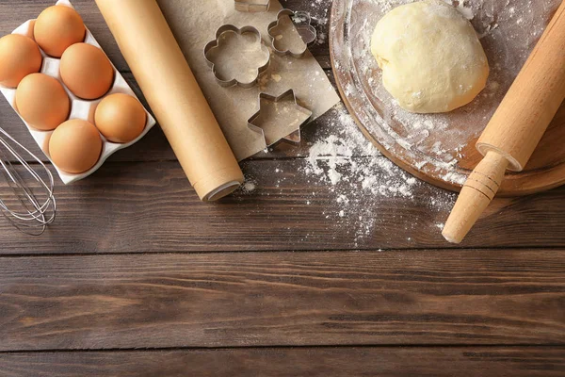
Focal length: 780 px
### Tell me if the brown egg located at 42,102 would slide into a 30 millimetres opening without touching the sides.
No

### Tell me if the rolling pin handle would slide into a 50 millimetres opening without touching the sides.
Yes

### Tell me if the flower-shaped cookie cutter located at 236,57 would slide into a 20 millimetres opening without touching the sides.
No

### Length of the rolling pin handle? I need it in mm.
79 millimetres

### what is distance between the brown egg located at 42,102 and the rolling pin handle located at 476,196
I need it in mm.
364 millimetres

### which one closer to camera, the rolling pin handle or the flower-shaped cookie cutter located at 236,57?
The rolling pin handle

